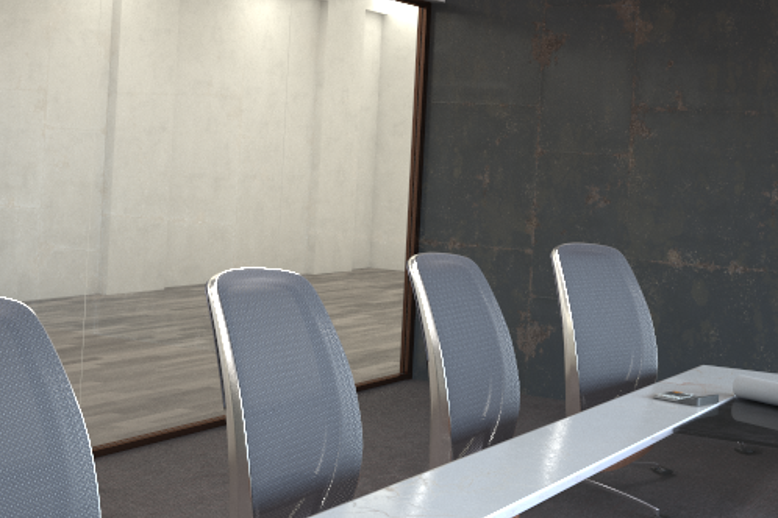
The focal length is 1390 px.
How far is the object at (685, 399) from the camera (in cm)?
417.4
